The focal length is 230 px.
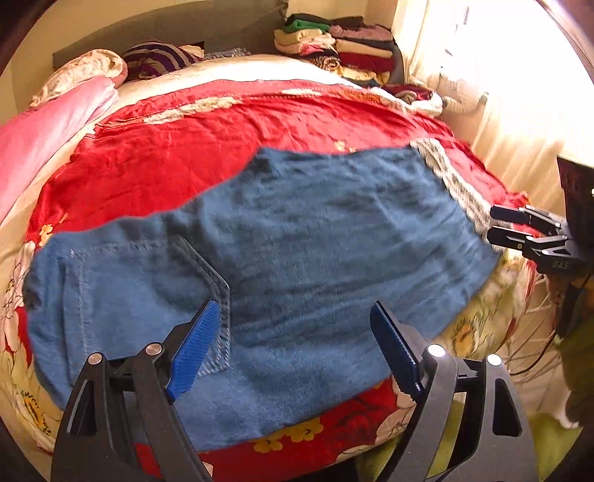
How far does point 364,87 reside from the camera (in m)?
1.394

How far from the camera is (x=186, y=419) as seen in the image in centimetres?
8.2

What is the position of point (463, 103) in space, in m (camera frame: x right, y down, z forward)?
(1.182, -0.992, 1.030)

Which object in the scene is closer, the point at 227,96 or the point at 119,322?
the point at 119,322

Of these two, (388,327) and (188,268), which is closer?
(388,327)

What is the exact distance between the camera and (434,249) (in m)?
0.187

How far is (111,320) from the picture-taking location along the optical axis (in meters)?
0.097

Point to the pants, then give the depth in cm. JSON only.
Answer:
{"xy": [297, 260], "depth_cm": 16.5}

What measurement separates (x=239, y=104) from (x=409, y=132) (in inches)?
13.10

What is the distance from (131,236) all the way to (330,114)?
0.414 meters

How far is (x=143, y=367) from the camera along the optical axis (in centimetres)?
5.6

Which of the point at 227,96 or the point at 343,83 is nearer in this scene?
the point at 227,96

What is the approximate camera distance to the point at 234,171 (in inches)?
9.30

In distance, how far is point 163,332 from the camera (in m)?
0.111

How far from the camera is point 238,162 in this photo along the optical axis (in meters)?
0.247

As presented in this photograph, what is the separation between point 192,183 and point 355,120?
338 mm

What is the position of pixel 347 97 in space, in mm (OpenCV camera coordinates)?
(138, -382, 492)

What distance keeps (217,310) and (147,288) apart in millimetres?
60
